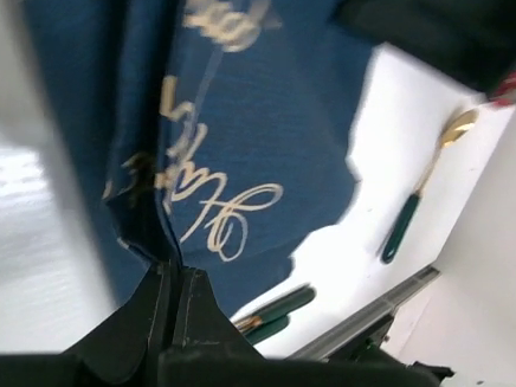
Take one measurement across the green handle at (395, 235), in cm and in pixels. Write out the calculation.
Real size ~ 8.3 cm
Opposite edges: (384, 261), (415, 193)
Size in the image = sqrt((415 - 384)**2 + (261 - 193)**2) = 75 px
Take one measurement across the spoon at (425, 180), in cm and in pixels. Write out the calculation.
Real size ~ 17.7 cm
Opposite edges: (381, 255), (468, 110)
Size in the image = sqrt((468 - 381)**2 + (255 - 110)**2) = 169 px
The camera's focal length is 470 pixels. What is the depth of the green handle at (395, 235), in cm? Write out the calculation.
Depth = focal length * real size / size in the image = 470 * 8.3 / 75 = 52.0 cm
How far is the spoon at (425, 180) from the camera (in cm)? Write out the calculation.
Depth = focal length * real size / size in the image = 470 * 17.7 / 169 = 49.2 cm
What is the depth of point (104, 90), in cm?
16.8
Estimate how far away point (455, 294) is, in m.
0.82
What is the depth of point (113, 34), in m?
0.16
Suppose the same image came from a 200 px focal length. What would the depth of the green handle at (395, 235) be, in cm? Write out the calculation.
Depth = focal length * real size / size in the image = 200 * 8.3 / 75 = 22.1 cm
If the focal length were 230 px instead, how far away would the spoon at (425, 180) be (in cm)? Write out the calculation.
Depth = focal length * real size / size in the image = 230 * 17.7 / 169 = 24.1 cm
